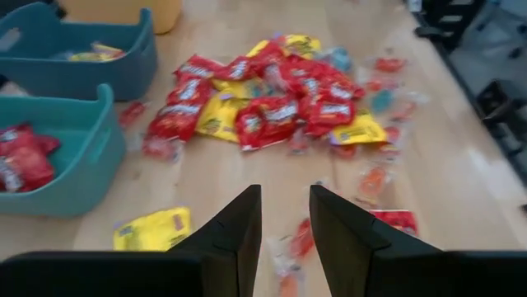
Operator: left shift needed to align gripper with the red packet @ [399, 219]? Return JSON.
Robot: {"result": false}
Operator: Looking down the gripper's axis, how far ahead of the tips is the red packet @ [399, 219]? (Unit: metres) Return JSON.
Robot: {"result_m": 0.148}
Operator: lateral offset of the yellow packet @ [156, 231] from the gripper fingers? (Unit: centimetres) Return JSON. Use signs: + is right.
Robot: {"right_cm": -12.3}
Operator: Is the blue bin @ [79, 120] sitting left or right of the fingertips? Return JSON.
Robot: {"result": "left"}
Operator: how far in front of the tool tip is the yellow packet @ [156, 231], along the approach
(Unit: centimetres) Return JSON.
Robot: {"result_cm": 13.2}
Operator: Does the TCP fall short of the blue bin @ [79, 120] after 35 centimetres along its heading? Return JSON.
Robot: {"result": false}
